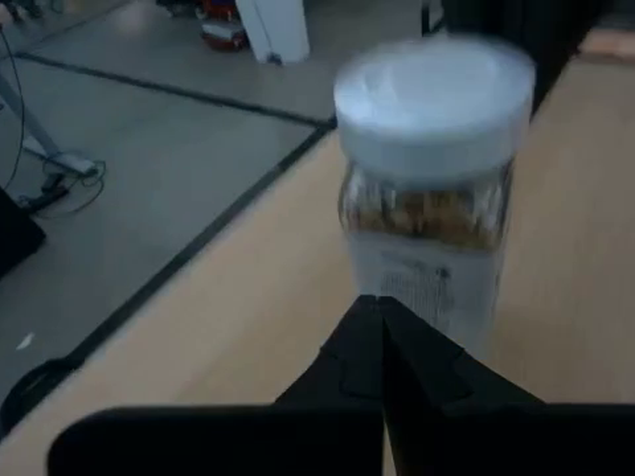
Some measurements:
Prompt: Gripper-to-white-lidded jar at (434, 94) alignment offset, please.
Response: Right: 0.008 meters and up: 0.054 meters

